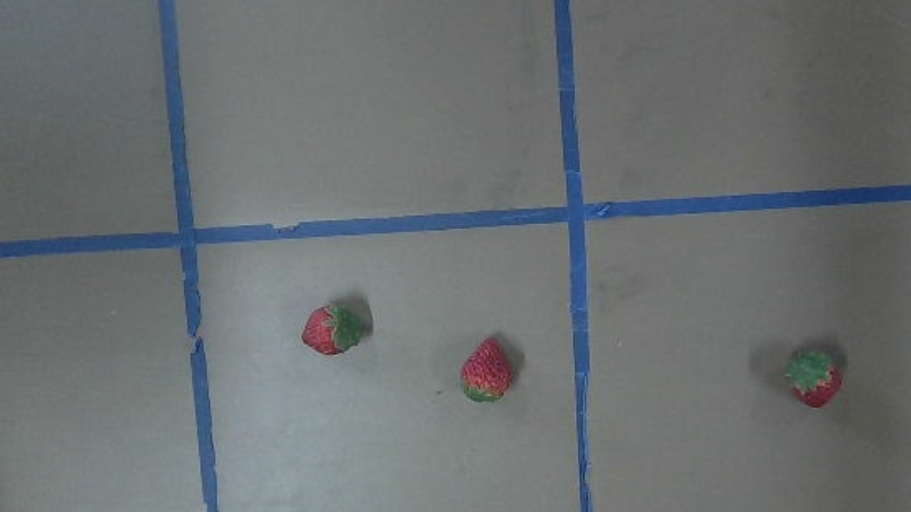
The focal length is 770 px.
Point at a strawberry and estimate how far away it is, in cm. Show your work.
Pixel: (487, 373)
Endpoints: (468, 397), (504, 354)
Size in pixels = sqrt((504 - 468)**2 + (397 - 354)**2) = 56 px
Actual size ~ 3.5 cm
Depth = focal length * actual size / size in pixels = 770 * 3.5 / 56 = 48.1 cm
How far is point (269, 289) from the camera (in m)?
0.487
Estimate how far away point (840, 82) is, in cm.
47.8
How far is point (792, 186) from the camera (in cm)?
48.4
